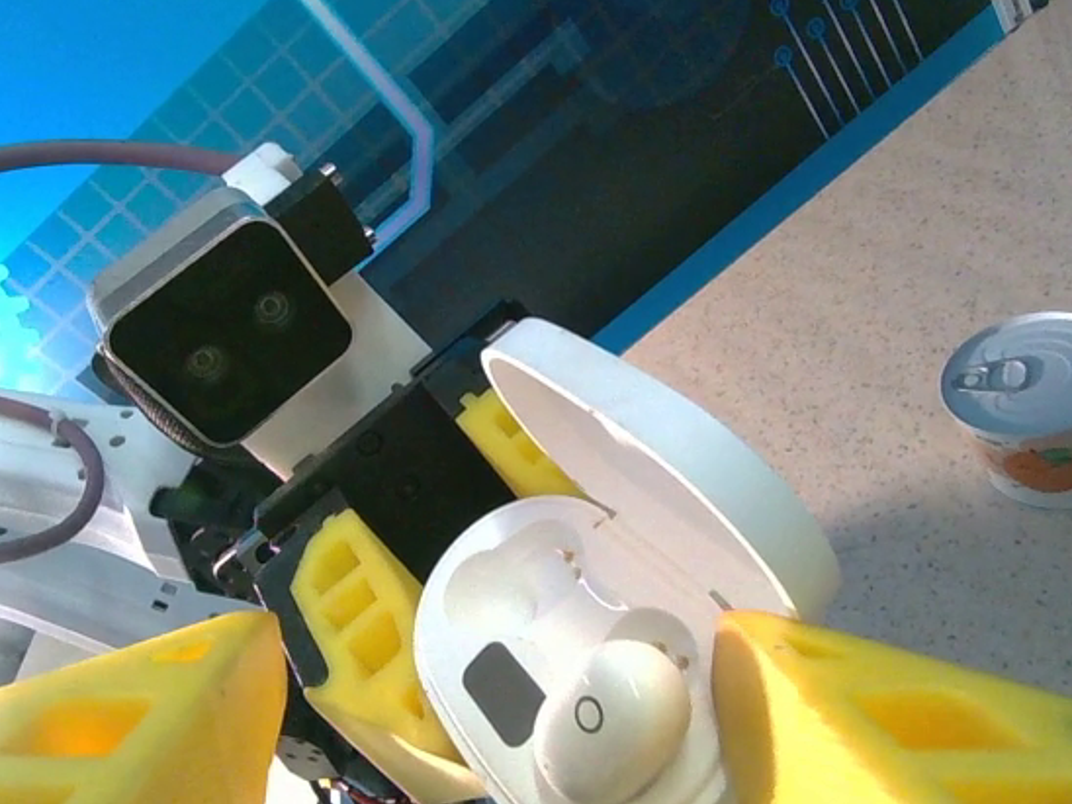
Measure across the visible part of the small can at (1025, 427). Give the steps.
True size ≈ 9.2 cm
Endpoints: (1025, 313), (1025, 503)
Size in pixels = 503 - 313 = 190 px
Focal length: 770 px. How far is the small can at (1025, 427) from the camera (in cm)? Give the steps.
Depth = focal length * true size / size in pixels = 770 * 9.2 / 190 = 37.3 cm
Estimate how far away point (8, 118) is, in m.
0.588
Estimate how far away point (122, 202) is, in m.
0.632
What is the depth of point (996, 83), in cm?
61.3
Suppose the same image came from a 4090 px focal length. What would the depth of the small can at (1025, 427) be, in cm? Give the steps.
Depth = focal length * true size / size in pixels = 4090 * 9.2 / 190 = 198.0 cm
